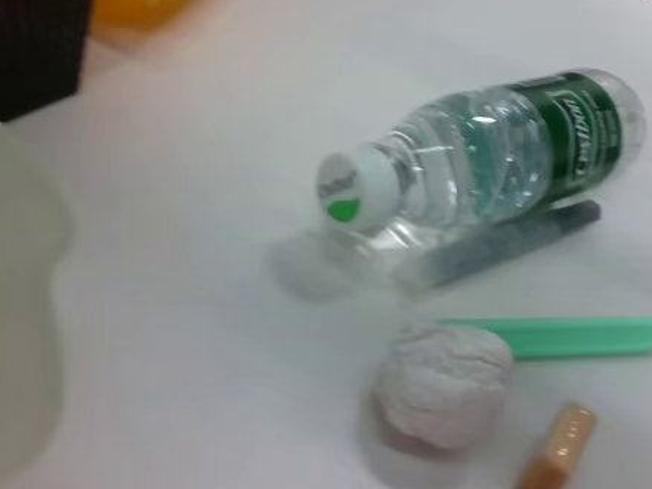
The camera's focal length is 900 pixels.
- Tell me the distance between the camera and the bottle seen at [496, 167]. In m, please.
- Roughly 0.372 m.
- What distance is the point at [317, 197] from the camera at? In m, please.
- Roughly 0.391 m.
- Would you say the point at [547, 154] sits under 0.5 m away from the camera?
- Yes.
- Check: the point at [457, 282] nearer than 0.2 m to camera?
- No.
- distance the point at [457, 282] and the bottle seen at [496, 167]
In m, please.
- Roughly 0.051 m.
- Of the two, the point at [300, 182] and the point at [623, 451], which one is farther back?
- The point at [300, 182].
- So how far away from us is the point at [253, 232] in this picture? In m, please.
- Roughly 0.362 m.
